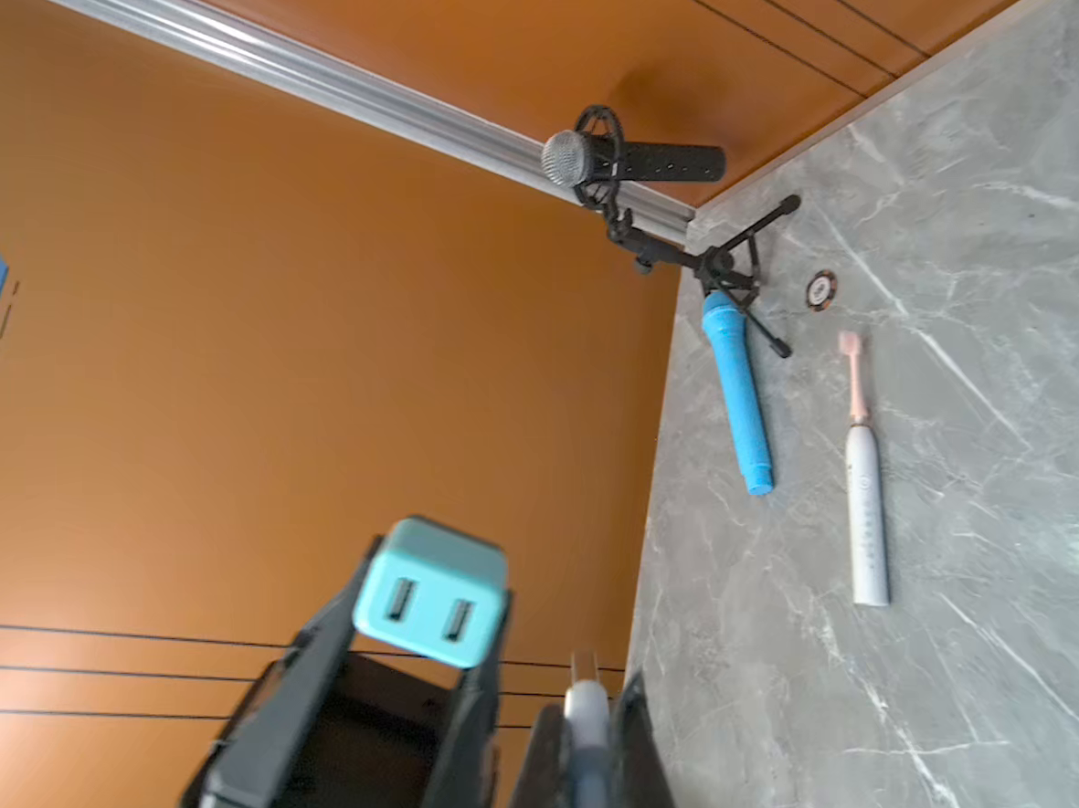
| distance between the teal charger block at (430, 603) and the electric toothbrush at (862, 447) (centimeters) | 42.9 |
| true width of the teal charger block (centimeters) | 4.2 |
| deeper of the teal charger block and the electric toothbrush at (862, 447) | electric toothbrush |
